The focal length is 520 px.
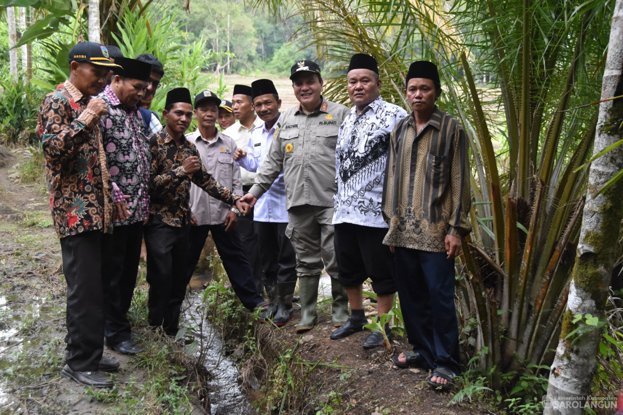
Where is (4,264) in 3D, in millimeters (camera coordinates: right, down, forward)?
(-3435, 635, 5785)

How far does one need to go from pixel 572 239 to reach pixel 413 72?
4.36 ft

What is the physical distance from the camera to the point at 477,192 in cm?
365

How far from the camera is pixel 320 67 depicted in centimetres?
477

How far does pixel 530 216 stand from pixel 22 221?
7438 millimetres

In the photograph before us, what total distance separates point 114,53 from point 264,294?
9.10 feet

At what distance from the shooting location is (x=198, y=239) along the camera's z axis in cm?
448

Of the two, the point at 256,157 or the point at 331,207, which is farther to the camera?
the point at 256,157

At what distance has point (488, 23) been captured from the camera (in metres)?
3.36

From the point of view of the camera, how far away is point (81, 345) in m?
3.11

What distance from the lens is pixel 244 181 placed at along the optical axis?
5.40 meters

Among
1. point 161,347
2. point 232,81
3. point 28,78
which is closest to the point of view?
point 161,347

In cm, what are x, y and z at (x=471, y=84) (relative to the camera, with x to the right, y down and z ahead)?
(98, -76, 318)

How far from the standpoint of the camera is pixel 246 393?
4.00 metres

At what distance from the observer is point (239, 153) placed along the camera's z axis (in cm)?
485

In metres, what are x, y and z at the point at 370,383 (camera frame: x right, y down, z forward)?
(0.37, 1.10, 3.23)

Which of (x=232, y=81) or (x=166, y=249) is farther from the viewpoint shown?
(x=232, y=81)

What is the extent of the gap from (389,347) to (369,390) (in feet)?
1.42

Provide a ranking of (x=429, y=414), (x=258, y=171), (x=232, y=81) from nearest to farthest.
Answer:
1. (x=429, y=414)
2. (x=258, y=171)
3. (x=232, y=81)

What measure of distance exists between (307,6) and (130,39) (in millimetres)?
4323

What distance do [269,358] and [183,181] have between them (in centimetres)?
153

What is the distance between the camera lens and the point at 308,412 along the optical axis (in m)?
3.21

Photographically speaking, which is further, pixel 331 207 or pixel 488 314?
pixel 331 207
